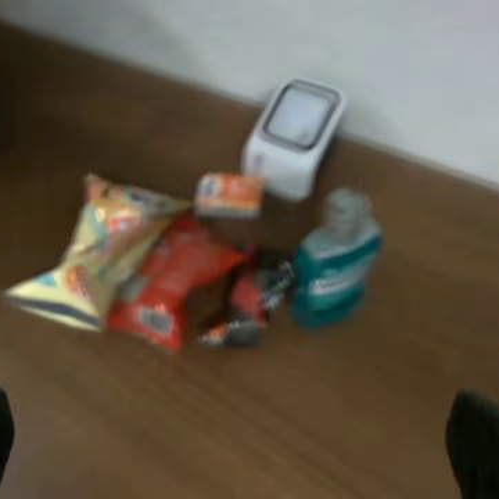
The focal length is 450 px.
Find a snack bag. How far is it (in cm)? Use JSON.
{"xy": [128, 214], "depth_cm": 51.1}
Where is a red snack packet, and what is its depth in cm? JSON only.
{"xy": [190, 258], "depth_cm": 47.7}
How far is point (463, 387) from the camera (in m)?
0.430
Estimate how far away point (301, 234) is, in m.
0.542
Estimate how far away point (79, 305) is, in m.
0.439
